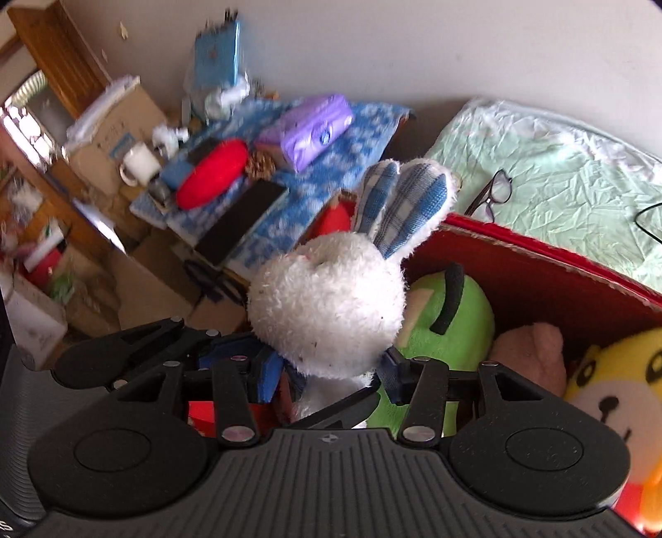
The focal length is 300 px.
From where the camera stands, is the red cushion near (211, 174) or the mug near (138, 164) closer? The red cushion
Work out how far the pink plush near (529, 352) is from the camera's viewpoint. 0.147 m
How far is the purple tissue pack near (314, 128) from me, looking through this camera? 0.463 m
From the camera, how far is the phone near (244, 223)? 0.446 m
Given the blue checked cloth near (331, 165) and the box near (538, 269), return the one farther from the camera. The blue checked cloth
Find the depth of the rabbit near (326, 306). 0.113 m
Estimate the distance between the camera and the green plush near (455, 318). 0.167 m
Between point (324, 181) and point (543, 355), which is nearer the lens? Point (543, 355)
